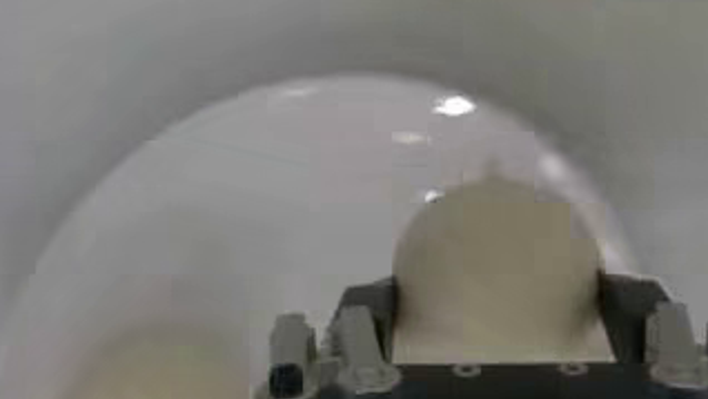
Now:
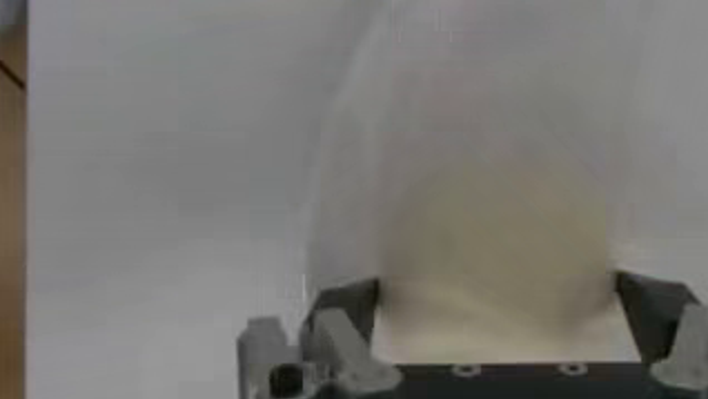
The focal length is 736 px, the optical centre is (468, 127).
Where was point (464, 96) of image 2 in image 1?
[136, 284]
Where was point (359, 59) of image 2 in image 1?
[44, 262]
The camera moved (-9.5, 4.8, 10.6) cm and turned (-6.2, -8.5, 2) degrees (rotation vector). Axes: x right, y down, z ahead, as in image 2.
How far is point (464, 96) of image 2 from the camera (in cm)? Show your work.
Match in image 1: (136, 284)
Lens distortion: small
Without the rotation = (136, 284) rotated by (6.2, 8.5, -2) degrees = (268, 205)
Parallax in x = 268 − 464 = -196 px
Pixels from centre = 268 − 468 = -200 px
Depth = (focal length × move right − pixels from centre × move ahead) / parallax = (736 × (-9.5) − (-200) × 10.6) / (-196) = (-6992 − (-2120)) / (-196) = -4872 / (-196) = 24.9 cm
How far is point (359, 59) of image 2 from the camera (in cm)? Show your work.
Match in image 1: (44, 262)
Lens distortion: small
Without the rotation = (44, 262) rotated by (6.2, 8.5, -2) degrees = (187, 186)
Parallax in x = 187 − 359 = -172 px
Pixels from centre = 187 − 468 = -281 px
Depth = (focal length × move right − pixels from centre × move ahead) / parallax = (736 × (-9.5) − (-281) × 10.6) / (-172) = (-6992 − (-2978.6)) / (-172) = -4013.4 / (-172) = 23.3 cm
